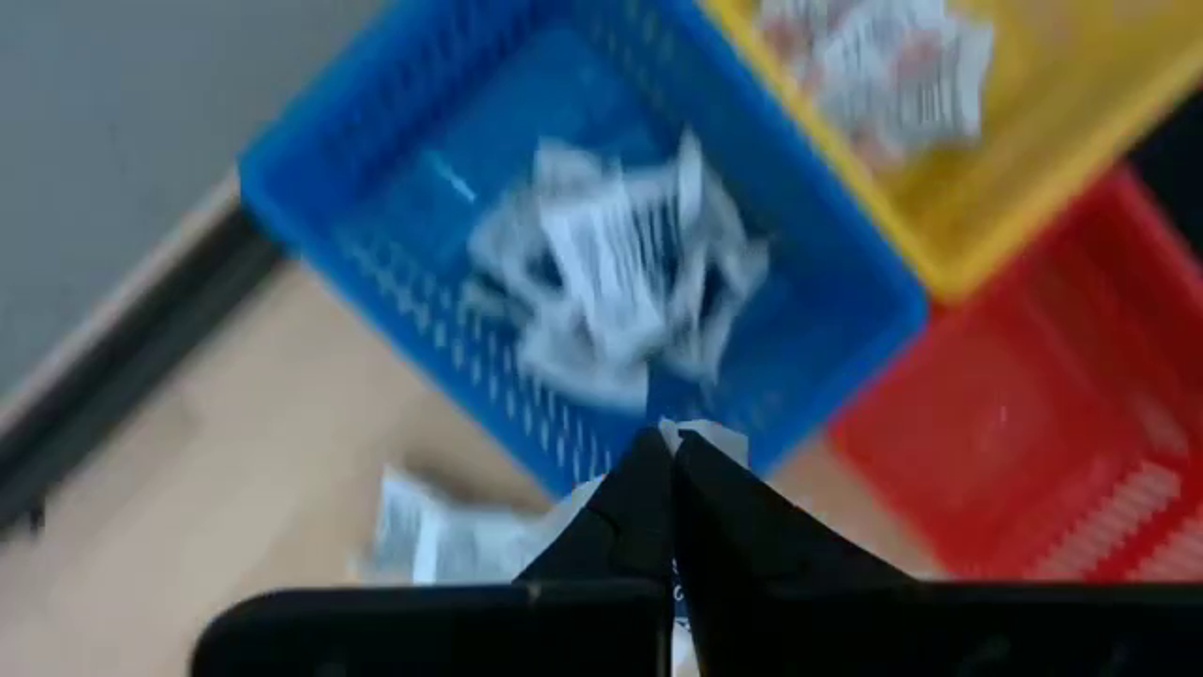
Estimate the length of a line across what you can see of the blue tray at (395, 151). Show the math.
Actual size ≈ 11.0 cm
Opposite edges: (437, 381), (751, 73)
Apparent size = √((751 − 437)² + (381 − 73)²) = 440 px
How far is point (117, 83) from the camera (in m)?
0.185
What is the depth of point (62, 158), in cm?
18.7
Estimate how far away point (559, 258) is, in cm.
18.1
